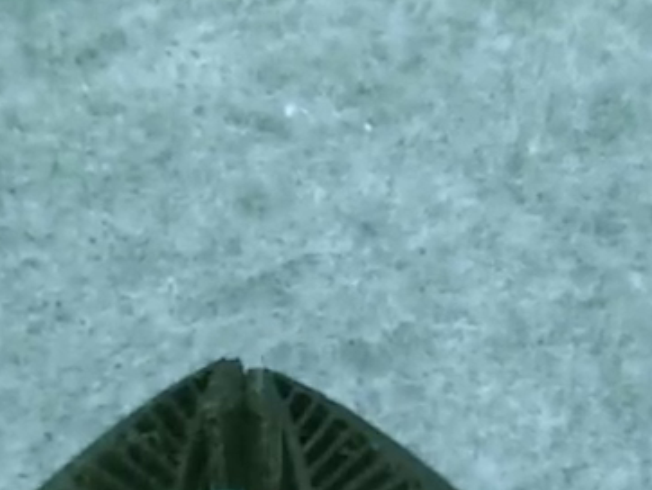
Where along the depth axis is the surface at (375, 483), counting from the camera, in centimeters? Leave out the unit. 9.7
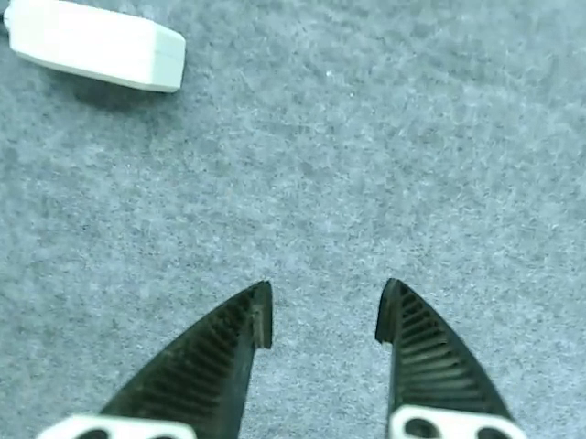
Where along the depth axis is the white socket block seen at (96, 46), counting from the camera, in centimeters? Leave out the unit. 13.3
